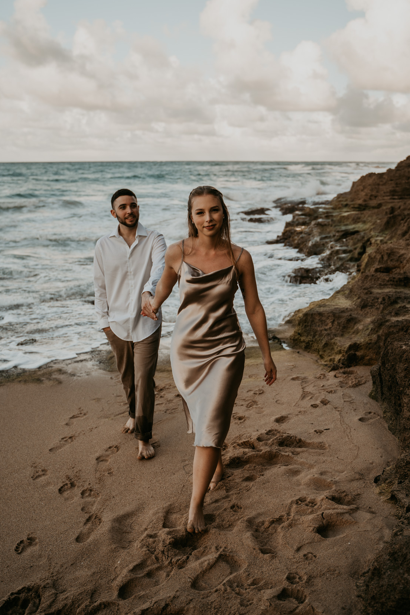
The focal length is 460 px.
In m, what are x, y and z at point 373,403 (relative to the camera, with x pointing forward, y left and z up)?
(3.93, -1.42, -0.81)

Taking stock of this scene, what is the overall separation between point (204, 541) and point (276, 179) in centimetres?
4570

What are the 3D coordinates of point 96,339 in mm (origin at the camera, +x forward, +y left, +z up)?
(6692, 1561, -457)

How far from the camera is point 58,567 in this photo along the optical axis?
2431 mm

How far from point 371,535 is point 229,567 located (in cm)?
74

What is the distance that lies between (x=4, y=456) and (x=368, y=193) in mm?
13612

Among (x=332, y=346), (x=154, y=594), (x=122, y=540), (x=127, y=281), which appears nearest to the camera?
(x=154, y=594)

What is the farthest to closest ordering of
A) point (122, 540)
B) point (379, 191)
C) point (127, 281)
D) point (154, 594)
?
point (379, 191) → point (127, 281) → point (122, 540) → point (154, 594)

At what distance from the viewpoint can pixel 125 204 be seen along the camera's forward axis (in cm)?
368

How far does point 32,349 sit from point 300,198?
2515cm

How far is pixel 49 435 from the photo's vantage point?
403 cm

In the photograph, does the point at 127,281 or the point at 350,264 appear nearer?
the point at 127,281

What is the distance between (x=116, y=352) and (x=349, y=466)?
200 centimetres

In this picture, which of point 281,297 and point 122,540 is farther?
point 281,297

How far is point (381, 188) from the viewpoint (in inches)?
556

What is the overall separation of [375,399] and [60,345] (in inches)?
168

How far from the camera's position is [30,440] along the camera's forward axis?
155 inches

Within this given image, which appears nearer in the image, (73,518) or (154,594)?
(154,594)

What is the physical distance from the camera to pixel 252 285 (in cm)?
275

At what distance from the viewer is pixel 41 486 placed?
10.6 ft

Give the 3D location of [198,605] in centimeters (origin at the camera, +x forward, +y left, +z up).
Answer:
(205, 3, -129)

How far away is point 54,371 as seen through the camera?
5.54 metres

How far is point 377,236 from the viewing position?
9134mm
